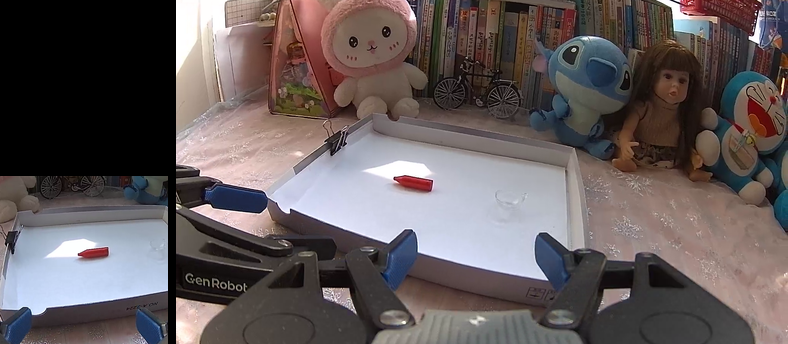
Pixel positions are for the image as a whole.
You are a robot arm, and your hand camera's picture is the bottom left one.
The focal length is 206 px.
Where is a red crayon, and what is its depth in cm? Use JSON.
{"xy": [94, 253], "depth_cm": 29.9}
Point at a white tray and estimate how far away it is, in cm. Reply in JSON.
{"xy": [86, 310], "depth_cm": 19.8}
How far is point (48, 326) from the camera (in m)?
0.208
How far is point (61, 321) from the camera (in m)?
0.204
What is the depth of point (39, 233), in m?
0.353
